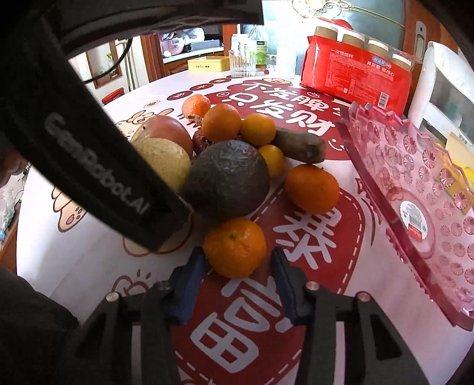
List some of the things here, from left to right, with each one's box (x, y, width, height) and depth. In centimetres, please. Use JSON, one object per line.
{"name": "dark avocado", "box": [182, 140, 88, 81], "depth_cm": 9.7}
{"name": "yellow box", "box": [188, 56, 42, 16], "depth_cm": 48.5}
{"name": "clear drinking glass", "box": [228, 43, 28, 35], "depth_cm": 40.2}
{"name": "clear drinking glass", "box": [266, 54, 11, 20], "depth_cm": 44.4}
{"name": "brown root vegetable", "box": [271, 127, 55, 36], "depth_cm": 11.5}

